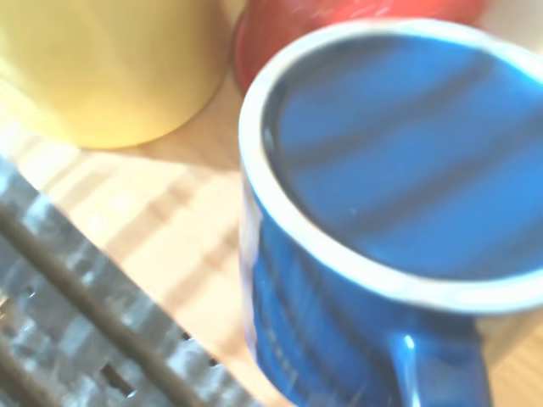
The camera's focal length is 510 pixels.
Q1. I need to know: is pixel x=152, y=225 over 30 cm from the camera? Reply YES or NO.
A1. NO

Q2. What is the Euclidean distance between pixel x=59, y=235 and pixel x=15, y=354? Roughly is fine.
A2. Approx. 7 cm

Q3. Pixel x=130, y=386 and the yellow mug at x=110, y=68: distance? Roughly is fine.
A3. Approx. 17 cm

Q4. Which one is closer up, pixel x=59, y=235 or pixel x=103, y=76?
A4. Pixel x=103, y=76

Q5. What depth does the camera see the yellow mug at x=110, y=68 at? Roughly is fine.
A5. Approx. 16 cm

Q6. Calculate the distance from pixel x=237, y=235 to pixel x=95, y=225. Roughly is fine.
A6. Approx. 5 cm

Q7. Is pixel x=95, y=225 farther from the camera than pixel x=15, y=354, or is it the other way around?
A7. Pixel x=15, y=354

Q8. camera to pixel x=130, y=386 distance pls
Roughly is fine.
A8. Approx. 26 cm

